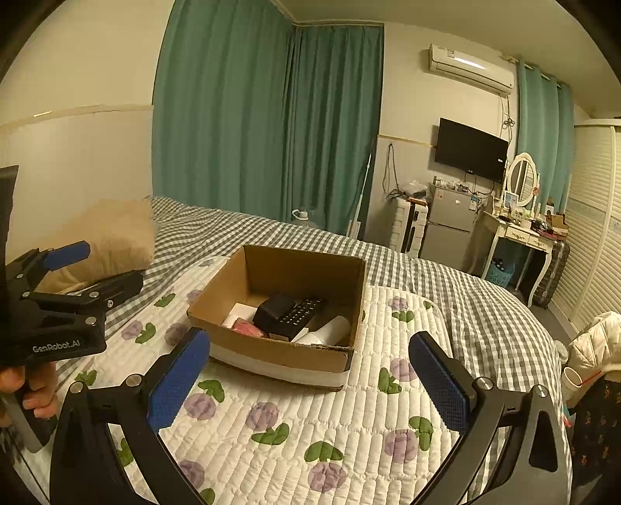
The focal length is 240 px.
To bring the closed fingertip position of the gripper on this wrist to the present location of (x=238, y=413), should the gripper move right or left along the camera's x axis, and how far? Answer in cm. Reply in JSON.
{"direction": "left", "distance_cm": 9.6}

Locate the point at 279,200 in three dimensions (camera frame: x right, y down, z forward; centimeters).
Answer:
(-31.7, -64.2, 249.0)

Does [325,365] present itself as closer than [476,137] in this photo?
Yes

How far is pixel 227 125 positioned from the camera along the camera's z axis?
4.480ft

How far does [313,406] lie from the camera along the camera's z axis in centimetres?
28.6

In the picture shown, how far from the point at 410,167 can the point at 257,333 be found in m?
2.130

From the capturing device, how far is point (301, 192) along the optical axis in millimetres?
2454

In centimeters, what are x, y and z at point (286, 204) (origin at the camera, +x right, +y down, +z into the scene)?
(-24.2, -59.6, 250.0)

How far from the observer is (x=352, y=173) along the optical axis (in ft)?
7.279

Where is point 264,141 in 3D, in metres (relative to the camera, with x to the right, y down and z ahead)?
(-0.388, -1.038, 1.890)

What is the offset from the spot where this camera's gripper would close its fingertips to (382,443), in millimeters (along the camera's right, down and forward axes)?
(88, 185, 92)

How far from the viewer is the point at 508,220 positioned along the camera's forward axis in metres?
1.468

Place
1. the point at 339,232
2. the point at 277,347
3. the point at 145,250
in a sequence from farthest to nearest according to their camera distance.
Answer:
the point at 339,232 > the point at 145,250 > the point at 277,347

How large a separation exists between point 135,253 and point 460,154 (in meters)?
2.350

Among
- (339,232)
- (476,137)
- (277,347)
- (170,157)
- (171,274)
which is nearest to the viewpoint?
(277,347)

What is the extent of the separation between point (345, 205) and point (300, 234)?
178.9cm

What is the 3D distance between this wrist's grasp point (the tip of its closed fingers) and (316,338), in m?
0.197

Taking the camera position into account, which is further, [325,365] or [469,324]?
[469,324]

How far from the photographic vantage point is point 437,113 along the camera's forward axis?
1666mm

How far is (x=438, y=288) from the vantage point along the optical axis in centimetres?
50.9

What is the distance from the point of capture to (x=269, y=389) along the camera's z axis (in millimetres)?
306

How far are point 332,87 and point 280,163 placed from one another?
38.08 inches

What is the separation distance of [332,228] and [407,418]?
2.296m

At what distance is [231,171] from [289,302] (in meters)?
1.450

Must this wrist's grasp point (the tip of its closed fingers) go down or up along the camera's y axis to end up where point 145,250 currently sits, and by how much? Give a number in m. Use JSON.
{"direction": "up", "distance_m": 0.055}

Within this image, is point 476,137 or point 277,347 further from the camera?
point 476,137

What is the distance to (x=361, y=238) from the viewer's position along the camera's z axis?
2.389 m
